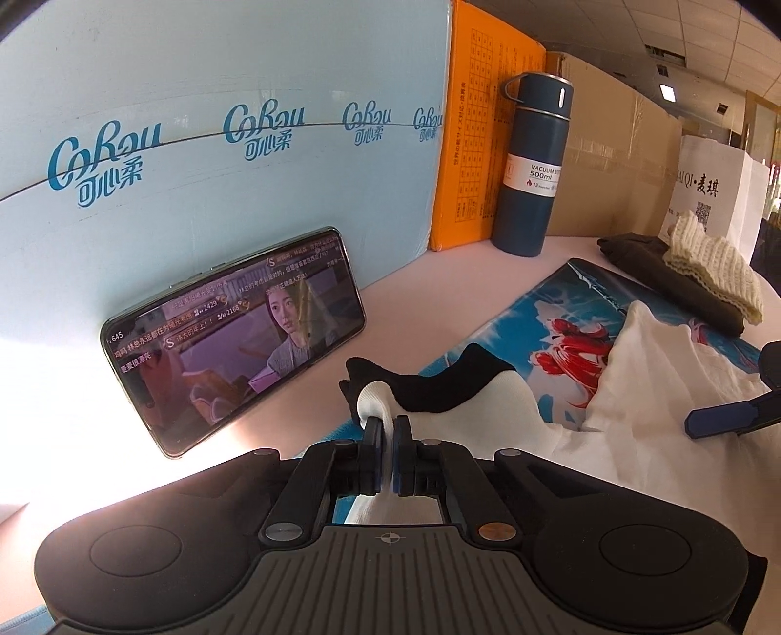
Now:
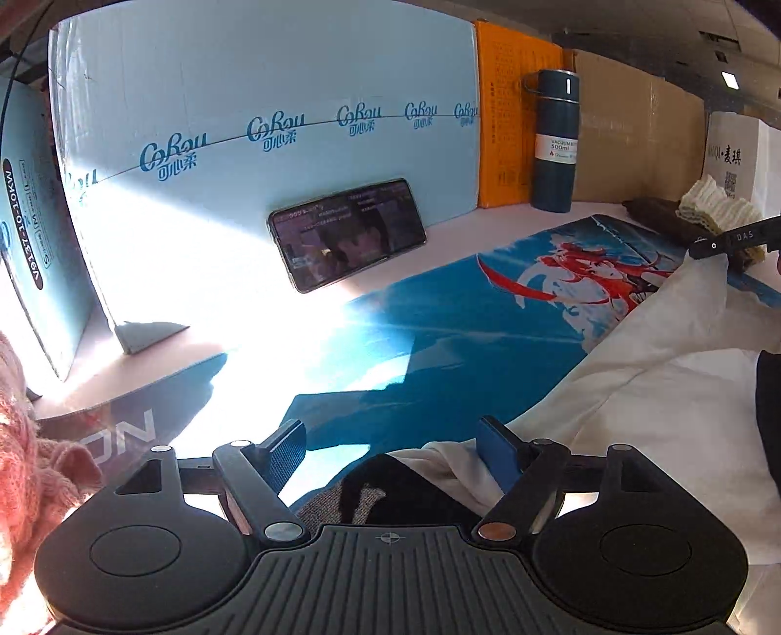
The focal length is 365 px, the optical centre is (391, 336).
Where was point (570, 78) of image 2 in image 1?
[564, 88]
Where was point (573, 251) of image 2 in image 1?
[571, 337]
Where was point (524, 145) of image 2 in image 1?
[490, 166]
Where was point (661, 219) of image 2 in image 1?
[650, 269]
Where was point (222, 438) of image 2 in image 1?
out of view
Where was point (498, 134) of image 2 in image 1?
[463, 152]
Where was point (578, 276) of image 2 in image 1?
[591, 391]
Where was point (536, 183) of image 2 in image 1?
[501, 217]
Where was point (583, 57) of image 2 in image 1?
[570, 63]
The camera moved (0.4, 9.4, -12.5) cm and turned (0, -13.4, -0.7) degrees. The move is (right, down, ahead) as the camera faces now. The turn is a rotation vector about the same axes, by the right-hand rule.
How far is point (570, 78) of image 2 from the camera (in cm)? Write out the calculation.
Same point in image 1: (564, 88)
Lens distortion: too large to triangulate
Depth: about 36.5 cm
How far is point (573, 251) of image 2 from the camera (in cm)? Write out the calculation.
Same point in image 1: (571, 337)
Lens distortion: too large to triangulate
Depth: about 35.2 cm
